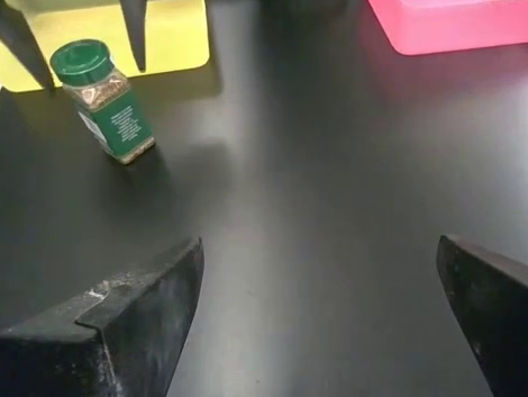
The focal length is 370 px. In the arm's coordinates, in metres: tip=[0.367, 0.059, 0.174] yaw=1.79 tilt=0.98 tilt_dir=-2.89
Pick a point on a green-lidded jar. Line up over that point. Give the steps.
Green-lidded jar: pixel (96, 82)
Spot straight below the gripper: (319, 370)
Offset right in the picture ≈ -0.175 m
Offset up in the picture ≈ 0.192 m
Picture right, in the arm's axes = (cos(yaw), sin(yaw)) = (cos(1.79), sin(1.79)) = (-0.217, 0.976)
Picture up, in the arm's axes = (-sin(yaw), cos(yaw)) = (-0.976, -0.217)
Move = offset right * picture right + offset up * picture up = -0.175 * (-0.217, 0.976) + 0.192 * (-0.976, -0.217) = (-0.149, -0.212) m
Target = tip + move = (0.367, 0.059) + (-0.149, -0.212) = (0.218, -0.153) m
Length of the move = sqrt((-0.149)^2 + (-0.212)^2) = 0.259 m
Lined up before moving (within 0.02 m)? 0.259 >= 0.02, so no
